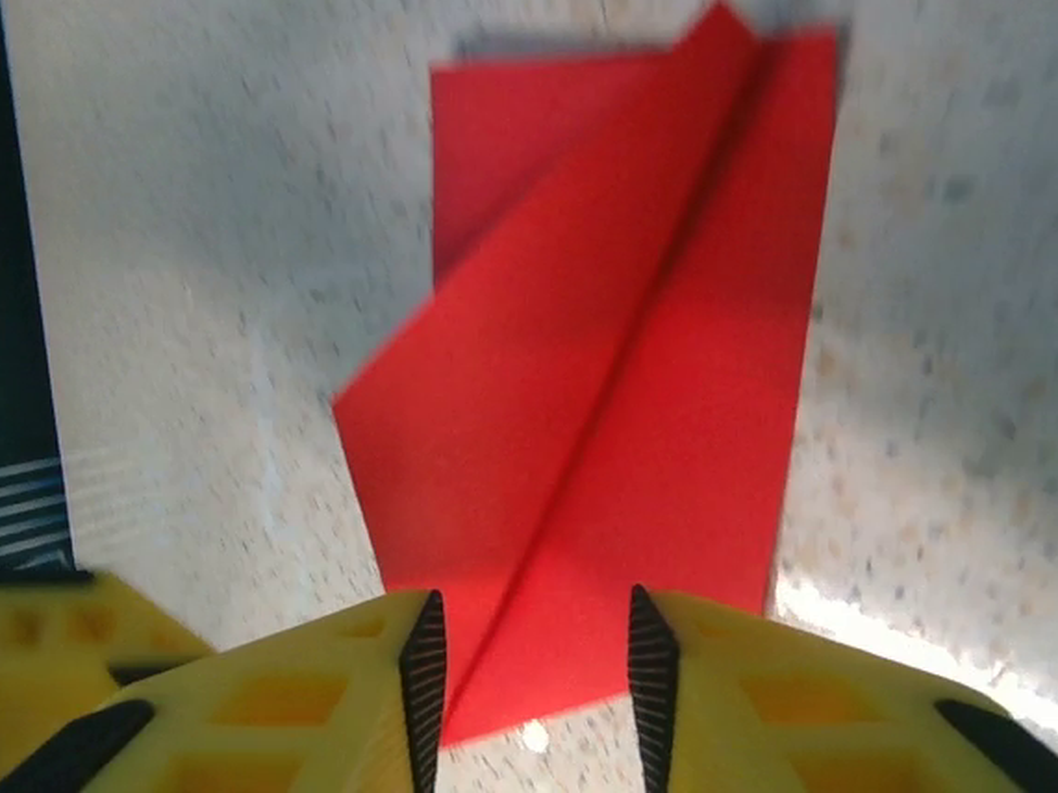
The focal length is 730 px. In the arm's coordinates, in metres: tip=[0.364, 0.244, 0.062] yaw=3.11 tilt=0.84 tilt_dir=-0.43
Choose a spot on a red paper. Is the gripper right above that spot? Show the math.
Red paper: at (567, 436)
Going straight down, the gripper lands at: (751, 513)
Gap right in the image ≈ -0.039 m
Gap up in the image ≈ 0.008 m
Image right, in the arm's axes = (cos(yaw), sin(yaw)) = (cos(3.11), sin(3.11)) = (-1.000, 0.032)
Image up, in the arm's axes = (-sin(yaw), cos(yaw)) = (-0.032, -1.000)
Move = gap right × image right + gap up × image up = -0.039 × (-1.000, 0.032) + 0.008 × (-0.032, -1.000) = (0.039, -0.009) m
Target = tip + move = (0.364, 0.244) + (0.039, -0.009) = (0.403, 0.235) m
Length of the move = √(0.039² + (-0.009)²) = 0.040 m
Lined up (within 0.02 m)? 0.040 ≥ 0.02, so no
